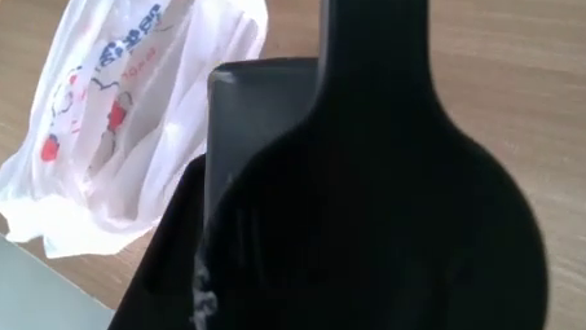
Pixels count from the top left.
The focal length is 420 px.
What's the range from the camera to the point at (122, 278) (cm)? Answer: 43.1 cm.
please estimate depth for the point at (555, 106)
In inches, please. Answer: 14.8 in.
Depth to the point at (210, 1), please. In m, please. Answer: 0.479 m.
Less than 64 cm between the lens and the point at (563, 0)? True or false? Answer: True.
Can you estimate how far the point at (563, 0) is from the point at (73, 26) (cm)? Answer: 45.3 cm.
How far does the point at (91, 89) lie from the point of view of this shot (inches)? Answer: 17.2 in.
